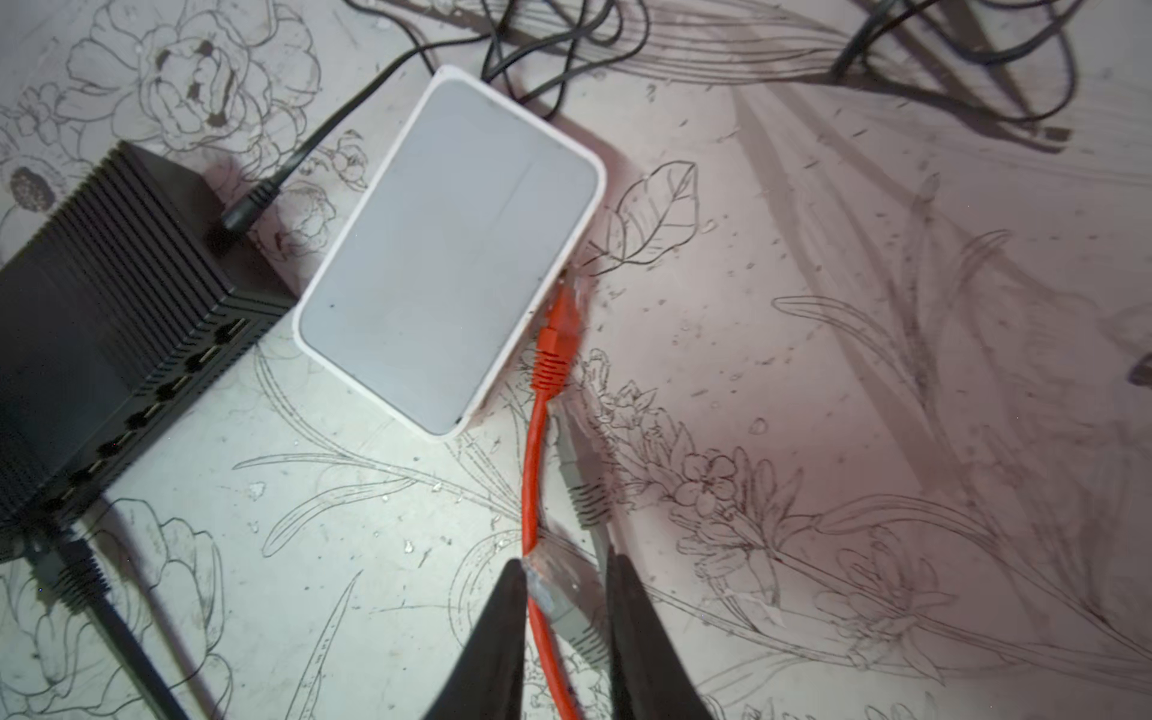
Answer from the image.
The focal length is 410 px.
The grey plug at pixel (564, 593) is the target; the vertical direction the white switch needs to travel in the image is down.
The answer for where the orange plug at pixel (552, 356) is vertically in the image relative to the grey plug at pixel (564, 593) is up.
